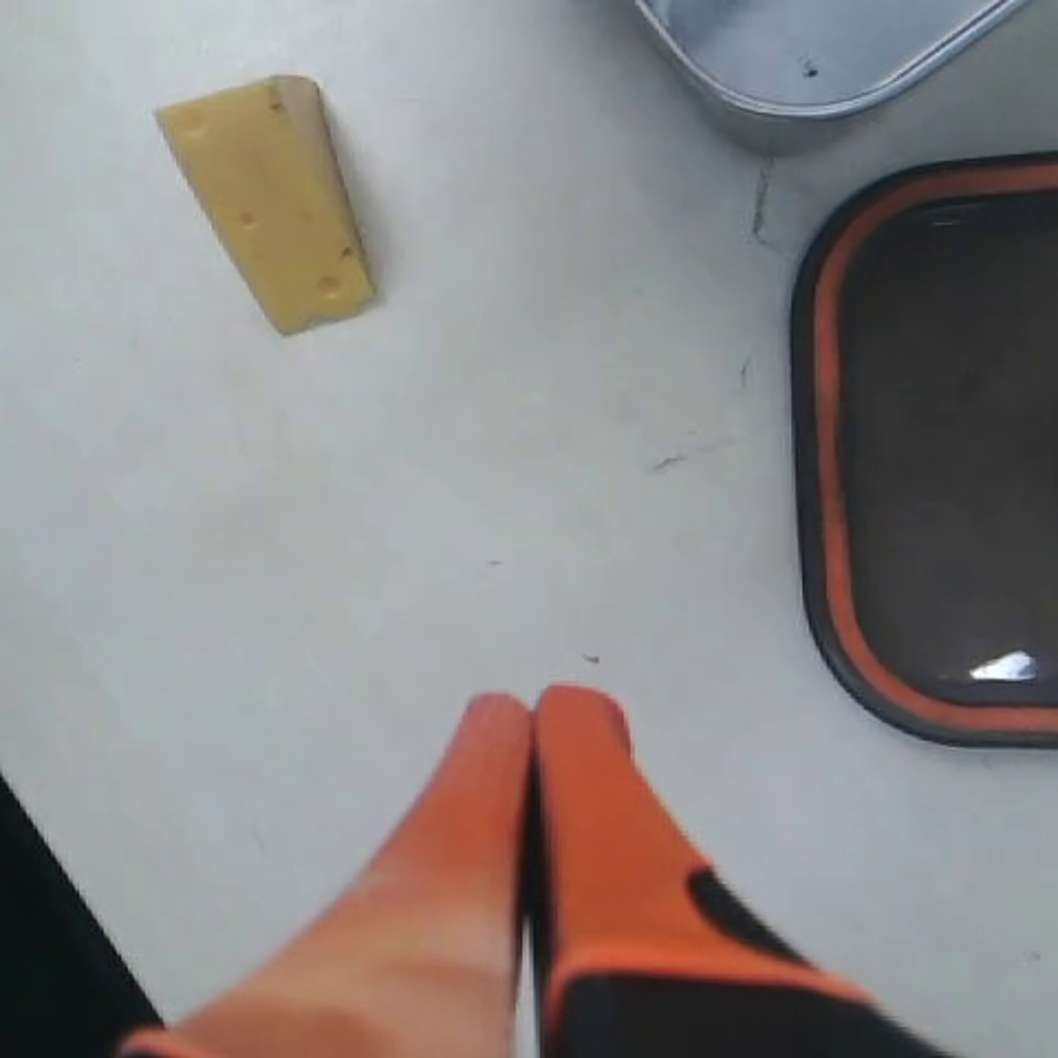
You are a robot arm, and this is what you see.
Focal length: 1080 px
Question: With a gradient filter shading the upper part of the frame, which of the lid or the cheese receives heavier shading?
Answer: the cheese

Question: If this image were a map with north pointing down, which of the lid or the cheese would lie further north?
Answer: the lid

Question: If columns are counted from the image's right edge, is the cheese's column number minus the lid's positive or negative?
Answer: positive

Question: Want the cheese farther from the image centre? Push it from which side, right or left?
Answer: right

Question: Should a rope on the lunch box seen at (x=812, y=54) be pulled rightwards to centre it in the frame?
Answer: no

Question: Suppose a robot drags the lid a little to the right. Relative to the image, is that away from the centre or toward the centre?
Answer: away from the centre

